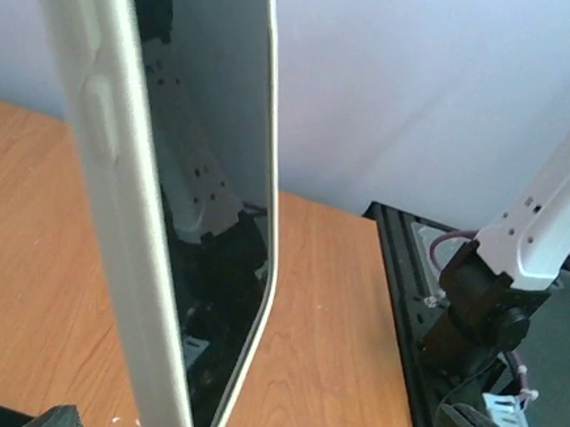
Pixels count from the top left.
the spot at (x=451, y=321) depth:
52.4 centimeters
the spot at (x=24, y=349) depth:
40.4 centimeters
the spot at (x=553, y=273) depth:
45.8 centimeters
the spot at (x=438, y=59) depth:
70.4 centimeters
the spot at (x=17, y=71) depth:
71.5 centimeters
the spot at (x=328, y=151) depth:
77.7 centimeters
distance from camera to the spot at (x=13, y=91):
73.0 centimeters
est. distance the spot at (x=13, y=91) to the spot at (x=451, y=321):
66.4 centimeters
